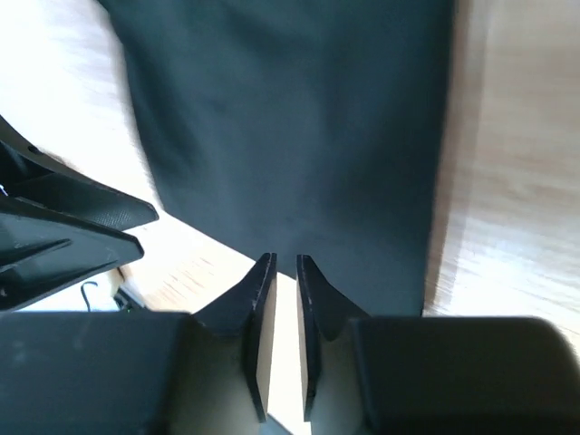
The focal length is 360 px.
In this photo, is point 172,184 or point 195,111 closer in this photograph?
point 195,111

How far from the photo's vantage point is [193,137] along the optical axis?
0.233 meters

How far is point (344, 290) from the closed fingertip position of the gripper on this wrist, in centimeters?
6.7

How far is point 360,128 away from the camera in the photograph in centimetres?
14.5

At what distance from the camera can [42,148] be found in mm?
539

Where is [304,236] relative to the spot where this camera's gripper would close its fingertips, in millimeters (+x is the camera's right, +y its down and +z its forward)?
(10, -6, 57)

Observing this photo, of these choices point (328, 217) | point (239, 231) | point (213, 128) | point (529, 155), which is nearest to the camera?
point (529, 155)

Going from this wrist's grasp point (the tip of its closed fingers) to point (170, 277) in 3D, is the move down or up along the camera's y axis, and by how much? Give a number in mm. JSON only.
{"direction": "down", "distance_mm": 55}

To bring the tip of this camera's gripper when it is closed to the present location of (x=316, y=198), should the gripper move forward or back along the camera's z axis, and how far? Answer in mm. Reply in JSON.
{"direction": "forward", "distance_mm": 33}

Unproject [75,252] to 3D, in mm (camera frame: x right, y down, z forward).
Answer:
(-120, 20, 196)

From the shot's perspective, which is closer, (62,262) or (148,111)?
(62,262)

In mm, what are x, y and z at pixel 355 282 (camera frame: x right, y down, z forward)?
(35, 36, 194)

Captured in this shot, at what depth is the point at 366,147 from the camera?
14.7 centimetres

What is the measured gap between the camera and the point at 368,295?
19.2 cm

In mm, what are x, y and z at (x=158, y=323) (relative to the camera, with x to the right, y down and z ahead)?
(-13, 10, 34)

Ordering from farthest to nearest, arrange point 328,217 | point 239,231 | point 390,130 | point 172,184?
1. point 172,184
2. point 239,231
3. point 328,217
4. point 390,130

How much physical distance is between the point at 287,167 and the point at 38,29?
0.313 metres

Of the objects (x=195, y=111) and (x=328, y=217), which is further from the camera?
(x=195, y=111)

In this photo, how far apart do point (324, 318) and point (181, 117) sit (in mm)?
192

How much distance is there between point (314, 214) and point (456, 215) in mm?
74

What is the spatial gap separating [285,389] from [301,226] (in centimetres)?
22.8

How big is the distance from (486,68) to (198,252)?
277 mm

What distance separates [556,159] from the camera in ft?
0.352

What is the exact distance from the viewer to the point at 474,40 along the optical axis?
0.349 ft

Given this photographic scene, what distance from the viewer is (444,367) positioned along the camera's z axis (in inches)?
1.24

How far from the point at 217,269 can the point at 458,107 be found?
0.821 feet

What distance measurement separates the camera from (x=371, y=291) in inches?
7.48
